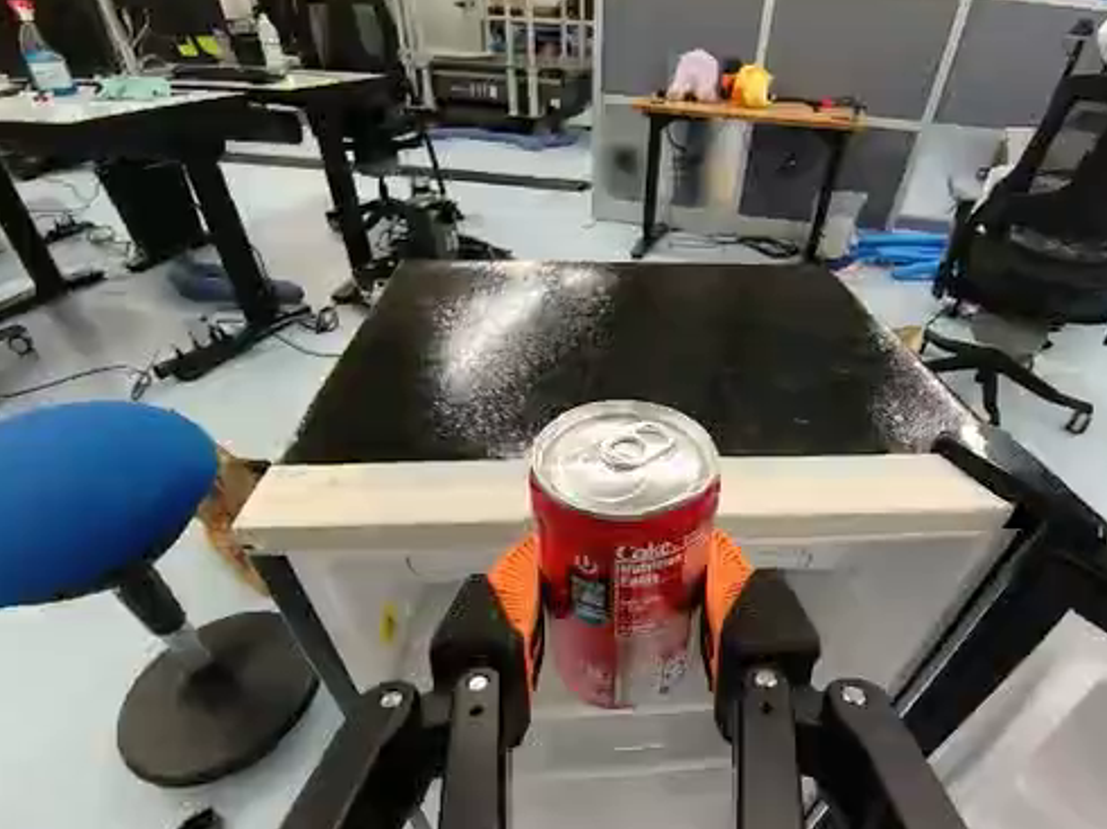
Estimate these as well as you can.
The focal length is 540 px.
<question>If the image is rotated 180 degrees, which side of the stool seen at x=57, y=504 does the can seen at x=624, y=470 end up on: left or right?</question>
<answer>left</answer>
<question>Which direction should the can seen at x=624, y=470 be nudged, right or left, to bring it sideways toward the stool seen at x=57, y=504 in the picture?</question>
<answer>left</answer>
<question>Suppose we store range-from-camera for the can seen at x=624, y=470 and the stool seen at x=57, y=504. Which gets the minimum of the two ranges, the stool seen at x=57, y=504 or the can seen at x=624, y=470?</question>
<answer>the can</answer>
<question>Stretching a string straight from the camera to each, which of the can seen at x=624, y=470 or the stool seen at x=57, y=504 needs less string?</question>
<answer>the can</answer>
